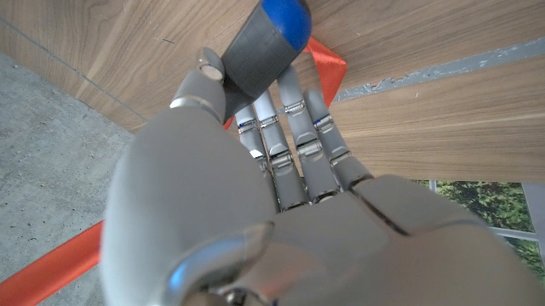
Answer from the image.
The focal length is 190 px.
How far away from the viewer does the surface at (457,80) sit?
a: 22.6 cm b: 44.6 cm c: 11.4 cm
a
Which of these is closer to the viewer: the surface at (140,79) or the surface at (373,144)?
a: the surface at (373,144) b: the surface at (140,79)
a
What is the distance between the camera and the surface at (330,110)?
a: 32.9 cm b: 15.3 cm
a
quick q: the surface at (432,116) farther from cam than the surface at (351,145)?
a: Yes b: No
b
